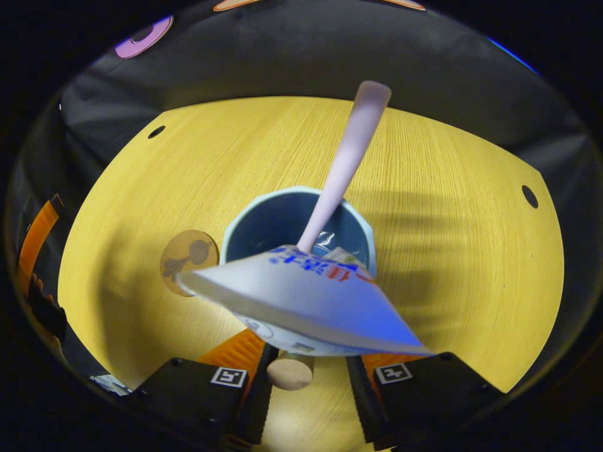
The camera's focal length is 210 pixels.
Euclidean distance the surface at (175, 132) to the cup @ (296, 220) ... 0.423 m
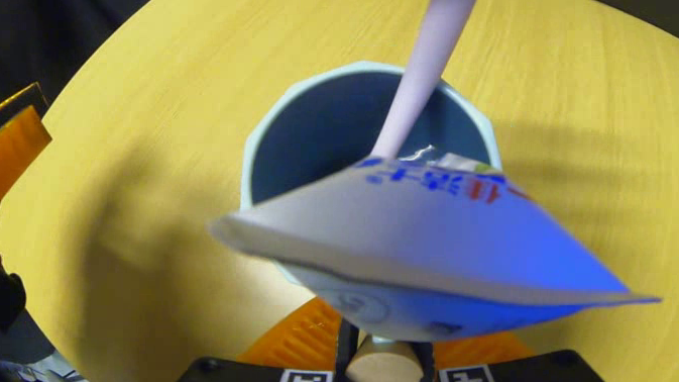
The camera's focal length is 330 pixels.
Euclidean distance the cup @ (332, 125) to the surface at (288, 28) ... 0.199 m
